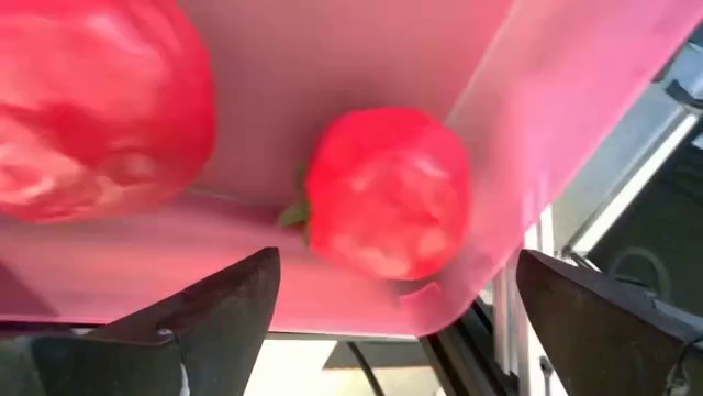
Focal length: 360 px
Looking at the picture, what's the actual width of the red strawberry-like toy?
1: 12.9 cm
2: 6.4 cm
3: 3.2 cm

2: 6.4 cm

